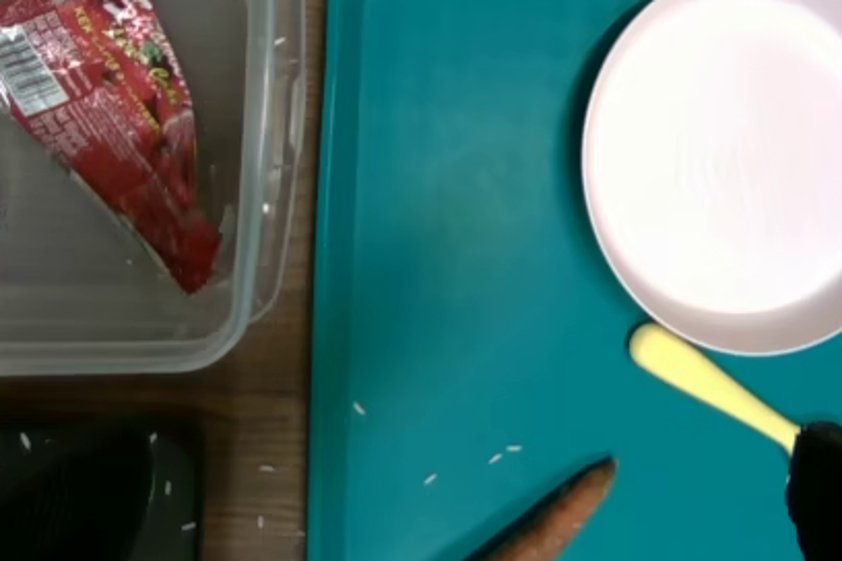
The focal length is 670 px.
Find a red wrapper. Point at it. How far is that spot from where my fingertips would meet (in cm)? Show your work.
Where the fingertips would meet: pixel (466, 447), depth: about 9.5 cm
Red wrapper: pixel (69, 44), depth: about 26.0 cm
Ahead = object depth - fingertip depth = 26.0 - 9.5 = 16.5 cm
Right of the fingertips: about -15.7 cm
Down from the fingertips: about -9.8 cm
Total distance = sqrt(ahead^2 + right^2 + down^2) = sqrt(16.5^2 + (-15.7)^2 + (-9.8)^2) = 24.8 cm
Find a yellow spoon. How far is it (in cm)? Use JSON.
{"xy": [665, 353], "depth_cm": 32.3}
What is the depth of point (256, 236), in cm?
20.0
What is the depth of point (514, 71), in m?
0.32
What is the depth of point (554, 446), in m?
0.32
